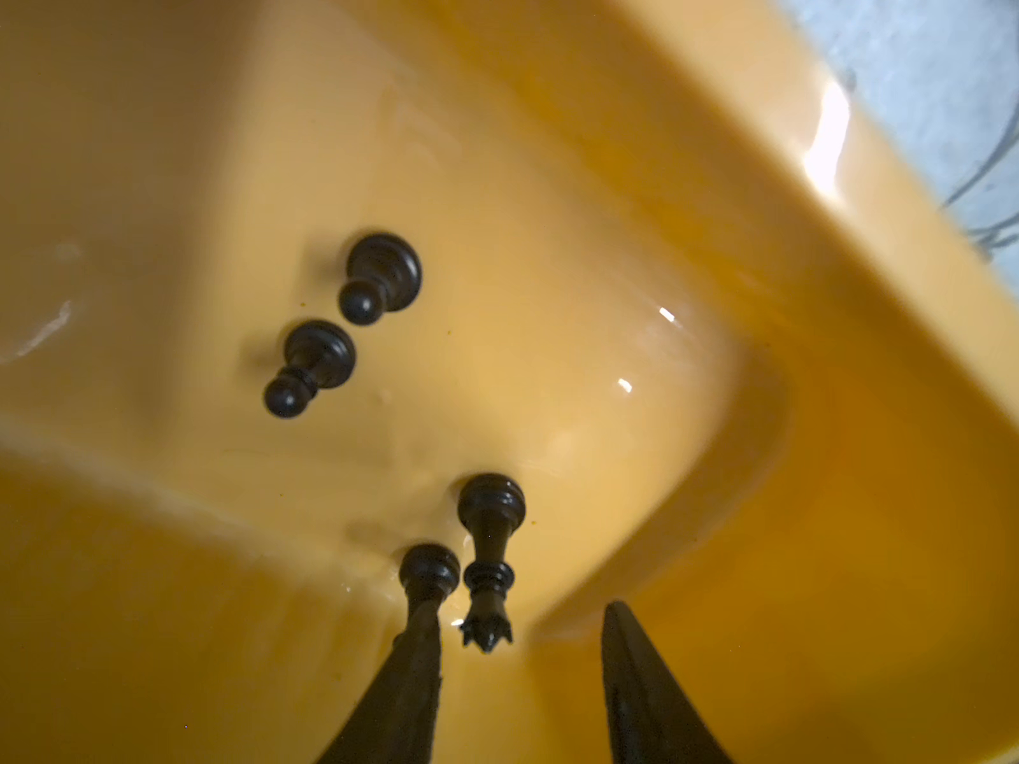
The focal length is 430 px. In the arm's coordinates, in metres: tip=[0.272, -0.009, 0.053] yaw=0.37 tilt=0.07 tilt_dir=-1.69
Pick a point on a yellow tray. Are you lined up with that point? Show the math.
Yellow tray: at (708, 332)
Spot straight below the gripper: (517, 586)
Error right in the picture ≈ 0.045 m
Error up in the picture ≈ 0.049 m
Picture right, in the arm's axes = (cos(yaw), sin(yaw)) = (cos(0.37), sin(0.37)) = (0.932, 0.362)
Picture up, in the arm's axes = (-sin(yaw), cos(yaw)) = (-0.362, 0.932)
Move = error right × picture right + error up × picture up = 0.045 × (0.932, 0.362) + 0.049 × (-0.362, 0.932) = (0.024, 0.062) m
New position = tip + move = (0.272, -0.009) + (0.024, 0.062) = (0.296, 0.053) m
Distance to move = √(0.024² + 0.062²) = 0.066 m
Lined up (within 0.02 m)? 0.066 ≥ 0.02, so no
